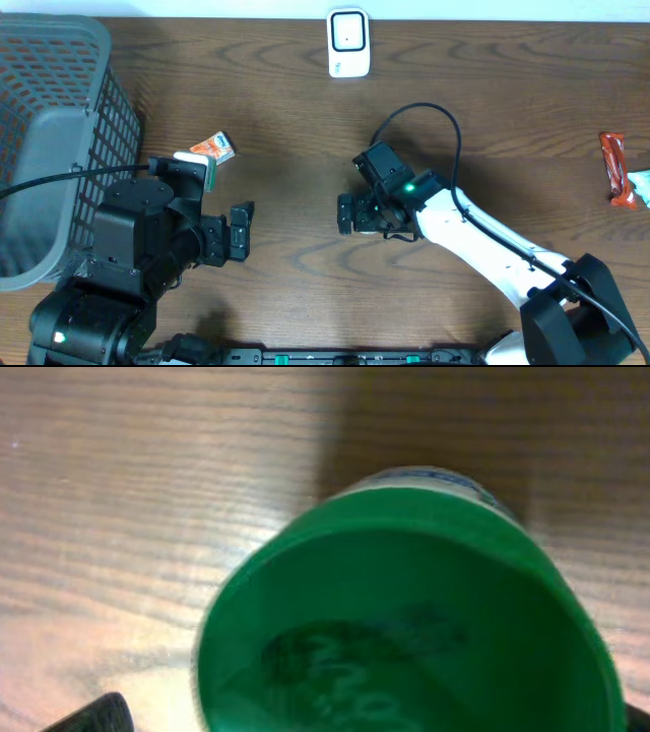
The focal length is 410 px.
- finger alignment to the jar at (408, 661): right by 0.5 inches, up by 1.2 inches
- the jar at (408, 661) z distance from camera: 2.6 inches
